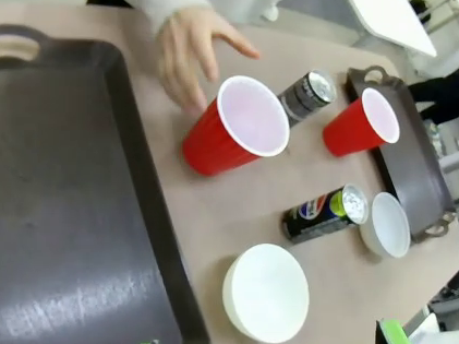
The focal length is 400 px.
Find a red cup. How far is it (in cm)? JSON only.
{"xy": [367, 125], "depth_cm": 59.0}
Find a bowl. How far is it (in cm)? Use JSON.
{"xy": [266, 286], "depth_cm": 43.7}
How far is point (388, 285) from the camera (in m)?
0.66
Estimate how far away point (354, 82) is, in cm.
79.9
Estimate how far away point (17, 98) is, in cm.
36.2
